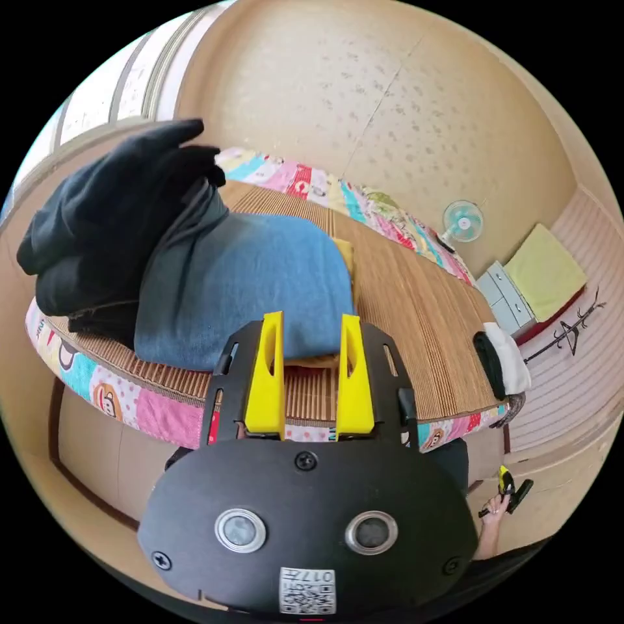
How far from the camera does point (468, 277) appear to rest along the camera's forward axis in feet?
4.008

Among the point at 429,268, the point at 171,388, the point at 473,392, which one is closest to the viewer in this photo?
the point at 171,388

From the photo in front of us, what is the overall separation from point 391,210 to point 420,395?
133.8 cm

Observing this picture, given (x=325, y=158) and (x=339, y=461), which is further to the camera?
(x=325, y=158)

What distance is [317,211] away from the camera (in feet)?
2.452

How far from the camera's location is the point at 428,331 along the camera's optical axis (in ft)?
1.897

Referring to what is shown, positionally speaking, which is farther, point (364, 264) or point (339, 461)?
point (364, 264)

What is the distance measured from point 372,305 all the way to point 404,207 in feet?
5.195

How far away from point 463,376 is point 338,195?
3.927 feet

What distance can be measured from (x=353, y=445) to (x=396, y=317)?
553 millimetres

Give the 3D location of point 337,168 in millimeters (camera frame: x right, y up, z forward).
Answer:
(179, 1298, 1271)

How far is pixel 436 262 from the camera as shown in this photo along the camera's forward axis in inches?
41.28

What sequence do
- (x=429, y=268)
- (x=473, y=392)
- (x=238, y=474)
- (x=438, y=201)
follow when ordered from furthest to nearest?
(x=438, y=201), (x=429, y=268), (x=473, y=392), (x=238, y=474)

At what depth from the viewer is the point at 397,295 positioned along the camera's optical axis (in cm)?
61.9

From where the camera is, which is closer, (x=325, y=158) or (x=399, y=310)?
(x=399, y=310)

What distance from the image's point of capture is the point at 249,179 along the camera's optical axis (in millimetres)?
735

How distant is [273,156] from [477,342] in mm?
1925

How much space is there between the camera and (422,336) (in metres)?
0.549

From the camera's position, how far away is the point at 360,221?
2.902ft

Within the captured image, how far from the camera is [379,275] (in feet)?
2.119

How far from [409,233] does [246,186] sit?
111.1cm

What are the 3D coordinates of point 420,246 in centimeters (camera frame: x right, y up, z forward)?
(71.5, 49.3, 108.2)

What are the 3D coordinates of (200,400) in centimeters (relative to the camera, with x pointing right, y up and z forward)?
(-17.6, -12.3, 23.0)
